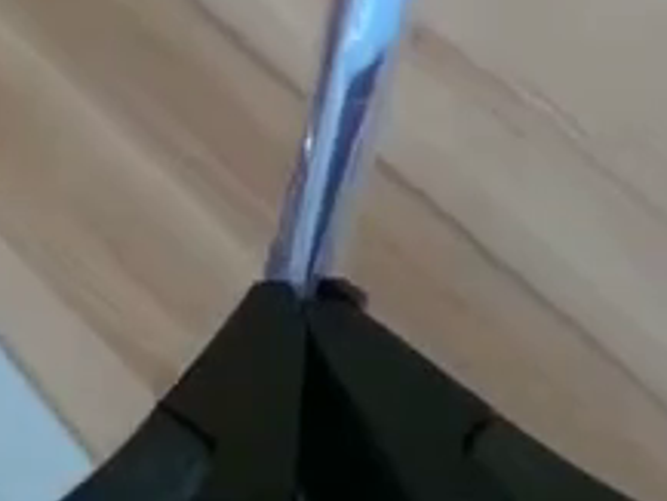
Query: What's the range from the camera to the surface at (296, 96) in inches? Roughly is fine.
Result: 8 inches
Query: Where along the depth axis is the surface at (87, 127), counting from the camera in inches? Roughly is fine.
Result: 9 inches
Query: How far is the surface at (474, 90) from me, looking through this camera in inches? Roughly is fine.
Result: 8 inches
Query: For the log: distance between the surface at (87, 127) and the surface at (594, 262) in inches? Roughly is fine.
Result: 4 inches
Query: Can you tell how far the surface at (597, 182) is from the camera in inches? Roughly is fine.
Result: 8 inches
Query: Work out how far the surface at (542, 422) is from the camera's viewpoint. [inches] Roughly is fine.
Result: 8 inches
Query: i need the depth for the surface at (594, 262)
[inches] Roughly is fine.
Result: 8 inches
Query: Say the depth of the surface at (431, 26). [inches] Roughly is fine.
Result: 8 inches
